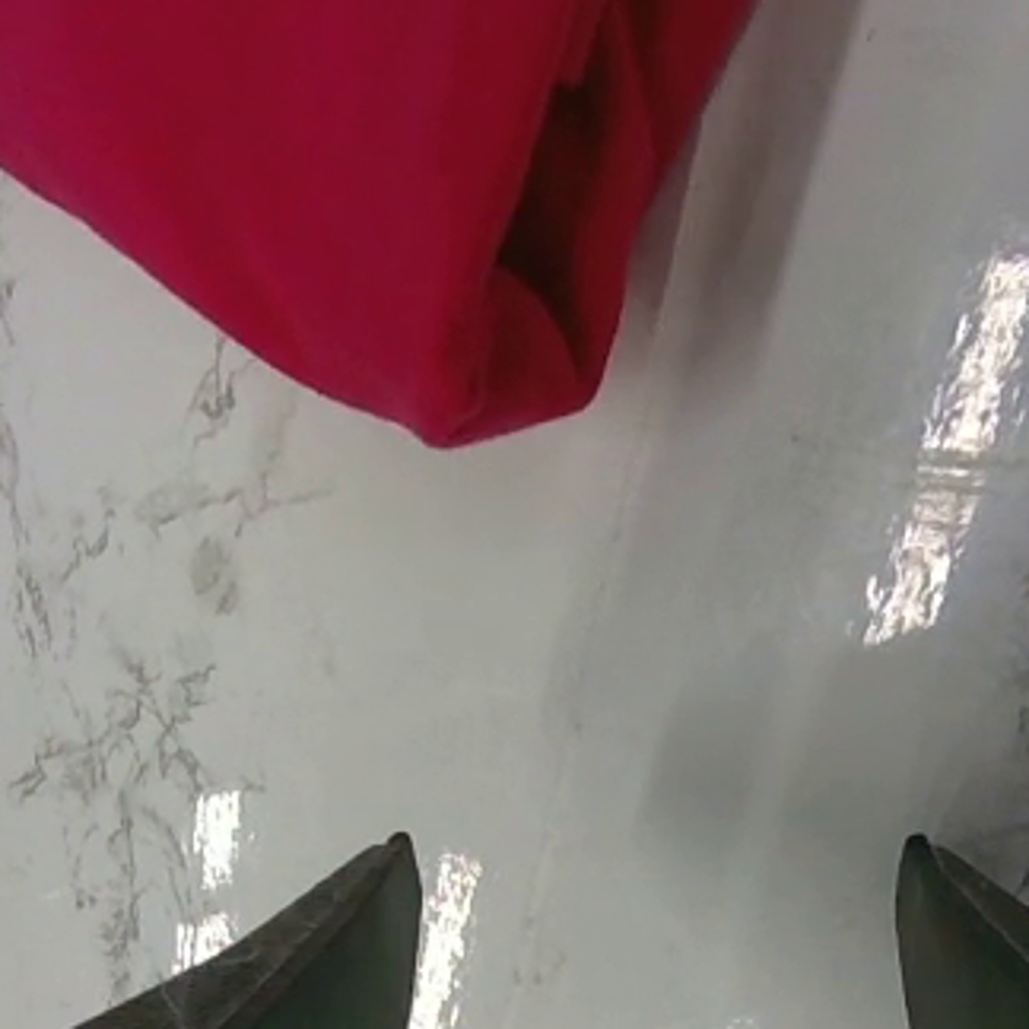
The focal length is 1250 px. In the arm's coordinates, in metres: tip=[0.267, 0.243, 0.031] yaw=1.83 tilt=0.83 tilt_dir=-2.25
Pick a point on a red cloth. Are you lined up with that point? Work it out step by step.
Red cloth: at (392, 154)
Spot straight below the gripper: (741, 831)
Error right in the image ~ -0.015 m
Error up in the image ~ 0.080 m
Image right, in the arm's axes = (cos(yaw), sin(yaw)) = (cos(1.83), sin(1.83)) = (-0.256, 0.967)
Image up, in the arm's axes = (-sin(yaw), cos(yaw)) = (-0.967, -0.256)
Move = error right * image right + error up * image up = -0.015 * (-0.256, 0.967) + 0.080 * (-0.967, -0.256) = (-0.074, -0.035) m
Target = tip + move = (0.267, 0.243) + (-0.074, -0.035) = (0.193, 0.208) m
Distance to move = sqrt((-0.074)**2 + (-0.035)**2) = 0.082 m
Lined up (within 0.02 m)? 0.082 >= 0.02, so no
